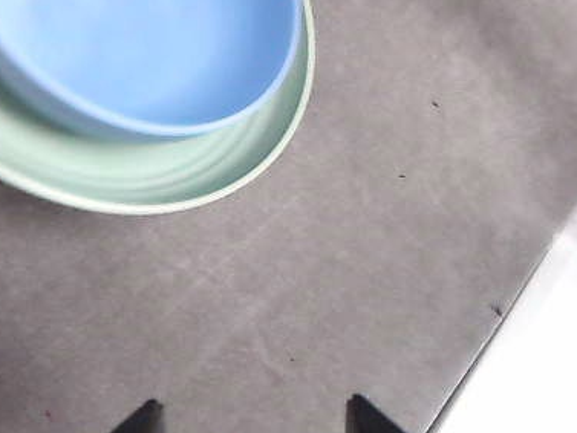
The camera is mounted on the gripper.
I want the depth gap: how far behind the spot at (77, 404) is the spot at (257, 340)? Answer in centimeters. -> 5.5
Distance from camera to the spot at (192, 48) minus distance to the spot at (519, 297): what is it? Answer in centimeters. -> -8.2
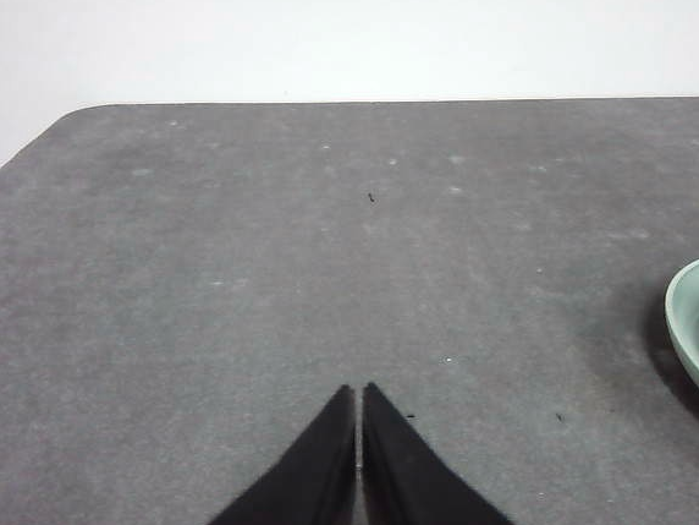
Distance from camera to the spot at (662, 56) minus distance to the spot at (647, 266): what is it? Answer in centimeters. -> 31.4
